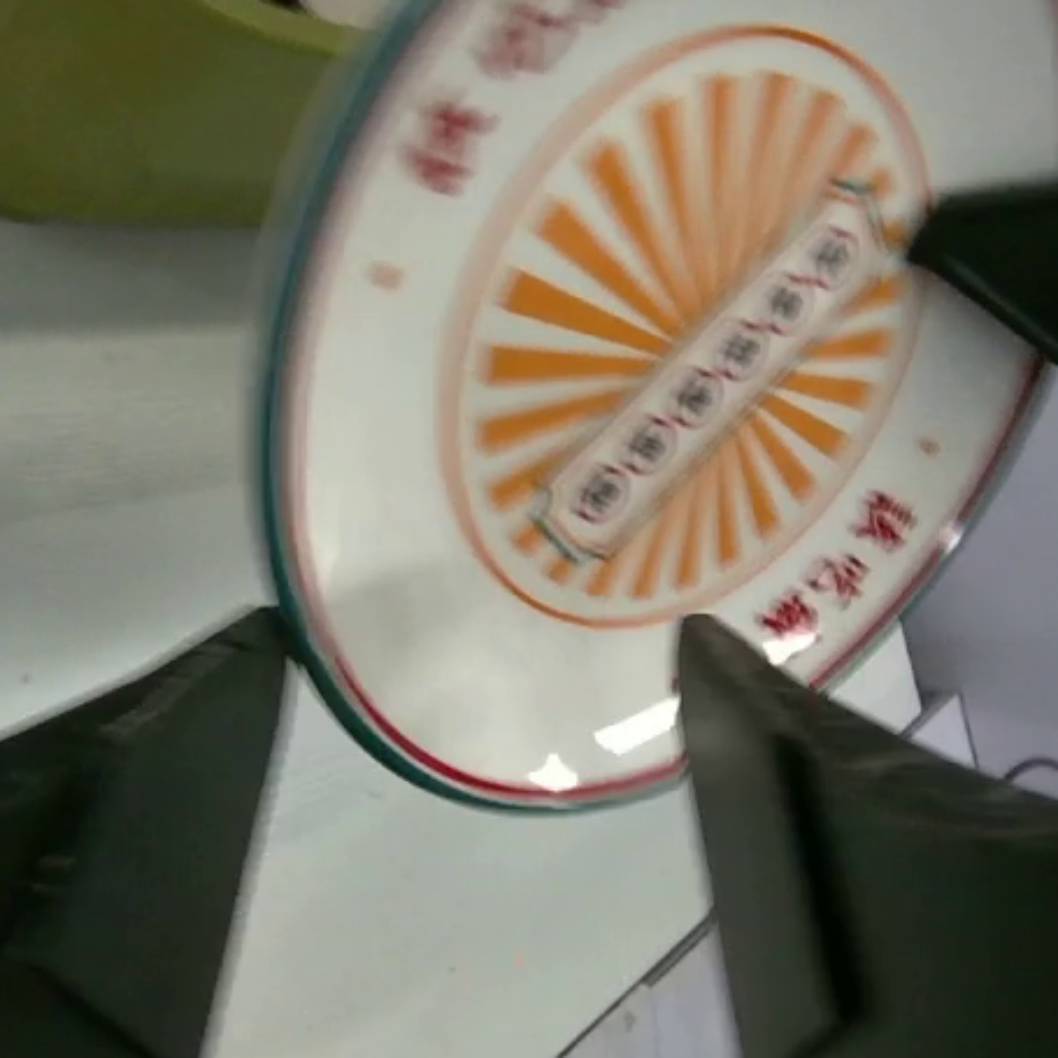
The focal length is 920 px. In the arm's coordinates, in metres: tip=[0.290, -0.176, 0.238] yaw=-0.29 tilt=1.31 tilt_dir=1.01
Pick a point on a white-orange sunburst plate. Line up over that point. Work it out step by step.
White-orange sunburst plate: at (610, 194)
Going straight down, the gripper lands at: (422, 644)
Gap right in the picture ≈ 0.007 m
Gap up in the picture ≈ 0.076 m
Picture right, in the arm's axes = (cos(yaw), sin(yaw)) = (cos(-0.29), sin(-0.29)) = (0.958, -0.286)
Picture up, in the arm's axes = (-sin(yaw), cos(yaw)) = (0.286, 0.958)
Move = gap right · picture right + gap up · picture up = 0.007 · (0.958, -0.286) + 0.076 · (0.286, 0.958) = (0.028, 0.071) m
Target = tip + move = (0.290, -0.176) + (0.028, 0.071) = (0.318, -0.105) m
Length of the move = √(0.028² + 0.071²) = 0.076 m
Lined up before the move (within 0.02 m)? 0.076 ≥ 0.02, so no
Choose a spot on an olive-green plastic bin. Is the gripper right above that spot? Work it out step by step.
Olive-green plastic bin: at (98, 91)
Going straight down, the gripper lands at: (422, 644)
Gap right in the picture ≈ -0.045 m
Gap up in the picture ≈ 0.147 m
Picture right, in the arm's axes = (cos(yaw), sin(yaw)) = (cos(-0.29), sin(-0.29)) = (0.958, -0.286)
Picture up, in the arm's axes = (-sin(yaw), cos(yaw)) = (0.286, 0.958)
Move = gap right · picture right + gap up · picture up = -0.045 · (0.958, -0.286) + 0.147 · (0.286, 0.958) = (-0.001, 0.154) m
Target = tip + move = (0.290, -0.176) + (-0.001, 0.154) = (0.289, -0.022) m
Length of the move = √((-0.001)² + 0.154²) = 0.154 m
Lined up (within 0.02 m)? 0.154 ≥ 0.02, so no
